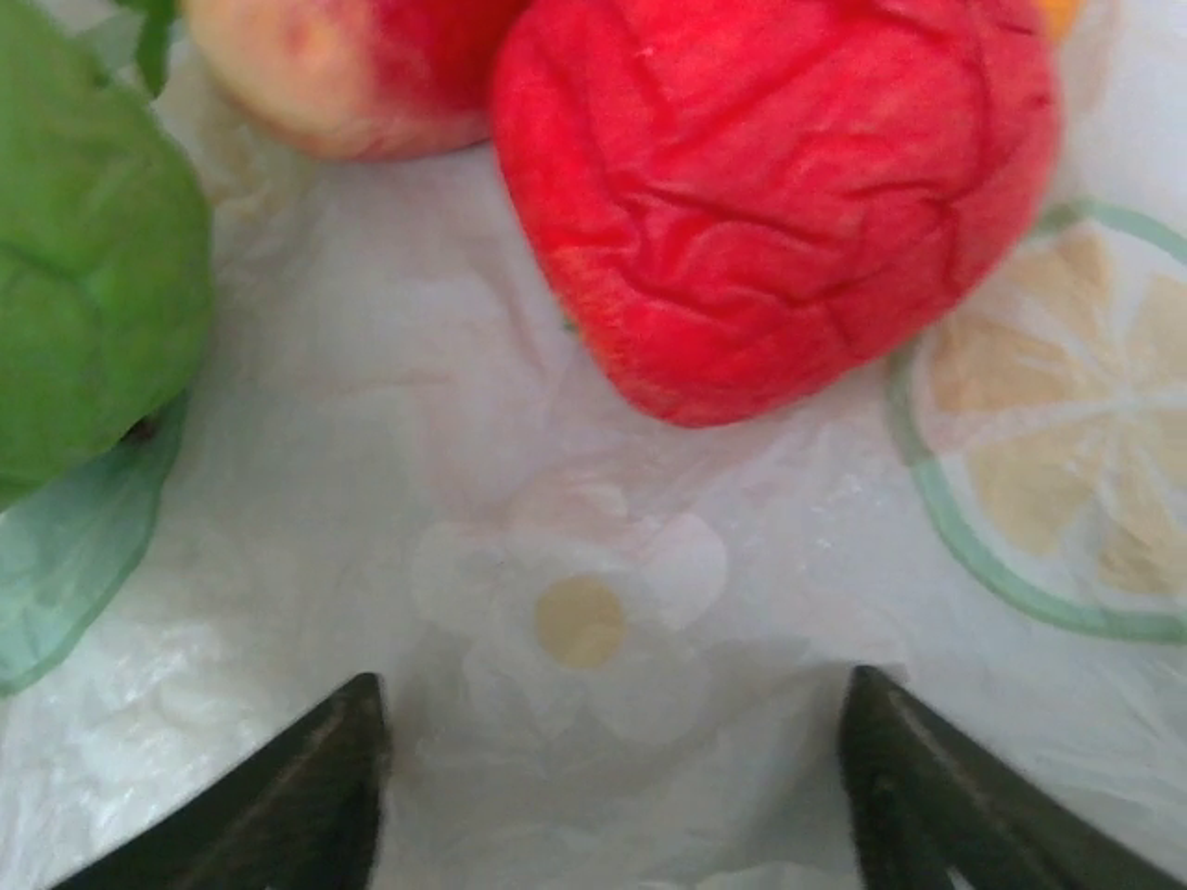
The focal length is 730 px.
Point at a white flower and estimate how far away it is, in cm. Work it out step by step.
Position in the image: (585, 622)
Edge pixels: (414, 579), (686, 627)
Size in pixels = √((686 − 414)² + (627 − 579)²) = 276 px
Actual size ≈ 3.9 cm
Distance from the camera = focal length × actual size / size in pixels = 730 × 3.9 / 276 = 10.3 cm
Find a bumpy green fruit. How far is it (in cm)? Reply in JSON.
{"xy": [84, 241], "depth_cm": 7.5}
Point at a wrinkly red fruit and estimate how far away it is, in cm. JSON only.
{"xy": [779, 186], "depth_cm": 6.5}
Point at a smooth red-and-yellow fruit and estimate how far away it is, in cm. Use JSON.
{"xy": [353, 65], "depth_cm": 9.1}
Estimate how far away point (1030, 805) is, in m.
0.060
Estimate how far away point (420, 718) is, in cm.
9.8
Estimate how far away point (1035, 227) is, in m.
0.116
